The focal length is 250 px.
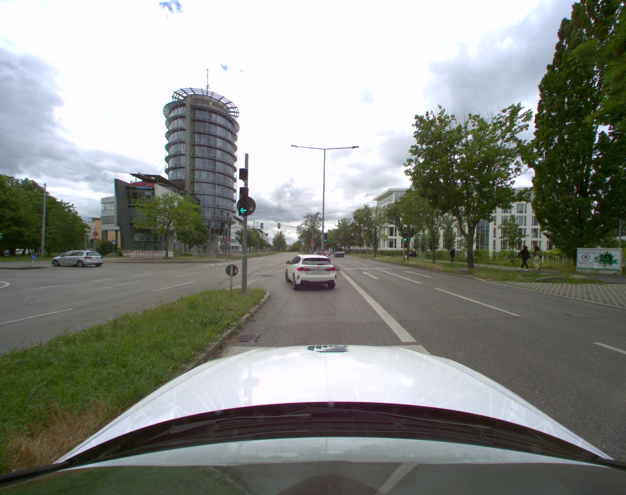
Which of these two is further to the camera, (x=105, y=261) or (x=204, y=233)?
(x=204, y=233)

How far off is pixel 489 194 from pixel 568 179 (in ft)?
14.9

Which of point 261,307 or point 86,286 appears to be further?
point 86,286

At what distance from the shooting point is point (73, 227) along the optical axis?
1480 inches

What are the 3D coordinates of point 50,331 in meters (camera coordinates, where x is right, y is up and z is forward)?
(-5.24, -1.67, 5.22)

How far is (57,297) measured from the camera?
9.76 metres

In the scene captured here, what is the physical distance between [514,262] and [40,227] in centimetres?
5775

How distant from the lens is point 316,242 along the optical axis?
50449 millimetres

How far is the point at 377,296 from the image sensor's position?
8322 mm

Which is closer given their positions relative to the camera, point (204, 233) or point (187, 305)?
point (187, 305)

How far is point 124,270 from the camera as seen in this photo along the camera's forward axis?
2352 cm

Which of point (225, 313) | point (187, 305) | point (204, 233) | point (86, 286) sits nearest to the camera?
point (225, 313)

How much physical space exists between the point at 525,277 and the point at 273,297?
12.3m

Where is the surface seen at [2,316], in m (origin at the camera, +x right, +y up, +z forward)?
(-8.03, -1.76, 6.83)

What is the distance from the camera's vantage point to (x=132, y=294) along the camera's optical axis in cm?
1018

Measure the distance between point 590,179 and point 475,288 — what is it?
41.1ft

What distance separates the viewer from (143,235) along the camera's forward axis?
61.6 m

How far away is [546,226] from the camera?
17.4 metres

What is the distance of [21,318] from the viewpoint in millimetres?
6748

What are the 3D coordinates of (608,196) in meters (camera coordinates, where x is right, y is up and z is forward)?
(17.16, 2.93, 13.62)

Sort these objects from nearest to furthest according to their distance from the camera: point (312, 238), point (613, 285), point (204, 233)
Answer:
point (613, 285)
point (312, 238)
point (204, 233)

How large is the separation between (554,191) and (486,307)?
17203mm

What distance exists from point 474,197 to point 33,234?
52.8m
